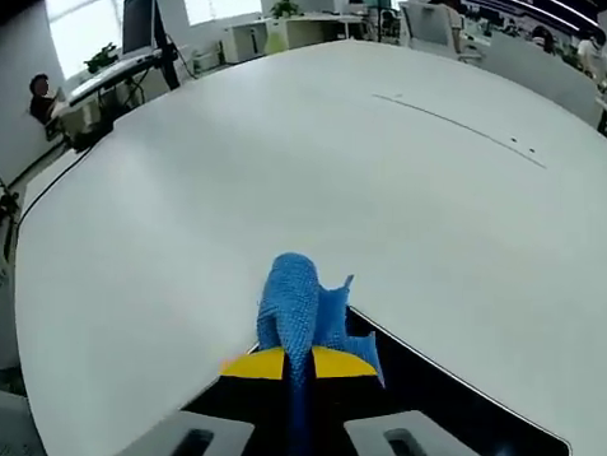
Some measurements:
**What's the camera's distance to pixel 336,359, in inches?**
Depth: 3.6 inches.

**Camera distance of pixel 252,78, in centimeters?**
Maybe 50.3 centimeters.

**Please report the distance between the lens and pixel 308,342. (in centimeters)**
I'd estimate 10.2 centimeters.

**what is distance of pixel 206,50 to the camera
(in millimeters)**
Close to 3781 millimeters.

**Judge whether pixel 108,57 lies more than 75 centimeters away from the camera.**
yep

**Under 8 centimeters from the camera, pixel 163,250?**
nope

